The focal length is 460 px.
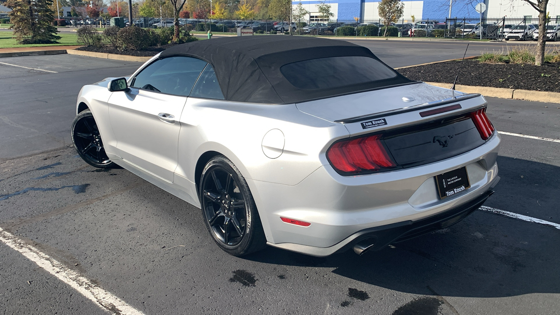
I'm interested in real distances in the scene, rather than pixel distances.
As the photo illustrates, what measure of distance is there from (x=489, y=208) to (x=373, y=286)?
1840mm

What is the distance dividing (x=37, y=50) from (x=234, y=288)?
23.8 meters

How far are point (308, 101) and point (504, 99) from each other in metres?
8.28

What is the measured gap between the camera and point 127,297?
303 cm

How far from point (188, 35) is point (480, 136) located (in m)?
25.1

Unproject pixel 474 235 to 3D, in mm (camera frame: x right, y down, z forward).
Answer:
(1628, 655, 3816)

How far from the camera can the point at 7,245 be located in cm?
376

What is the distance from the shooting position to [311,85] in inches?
139

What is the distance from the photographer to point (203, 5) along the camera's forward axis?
65188mm

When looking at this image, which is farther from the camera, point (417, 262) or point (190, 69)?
point (190, 69)

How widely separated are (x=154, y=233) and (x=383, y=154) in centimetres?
219

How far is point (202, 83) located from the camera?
12.6 feet

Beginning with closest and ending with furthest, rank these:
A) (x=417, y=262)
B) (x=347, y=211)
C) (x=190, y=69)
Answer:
(x=347, y=211), (x=417, y=262), (x=190, y=69)

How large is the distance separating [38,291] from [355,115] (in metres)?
2.44

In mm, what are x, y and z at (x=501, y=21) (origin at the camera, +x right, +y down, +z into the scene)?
(19123, -11776, 39375)

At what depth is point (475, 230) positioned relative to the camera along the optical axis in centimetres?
390

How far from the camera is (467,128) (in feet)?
10.8

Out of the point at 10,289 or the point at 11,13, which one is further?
the point at 11,13

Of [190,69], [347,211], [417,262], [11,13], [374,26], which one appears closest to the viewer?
[347,211]

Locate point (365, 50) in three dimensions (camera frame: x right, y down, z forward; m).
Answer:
(0.82, -1.03, 4.37)

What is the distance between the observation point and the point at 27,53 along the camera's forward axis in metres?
21.8

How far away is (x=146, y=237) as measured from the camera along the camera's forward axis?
3.90m

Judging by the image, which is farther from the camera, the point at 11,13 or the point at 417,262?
the point at 11,13
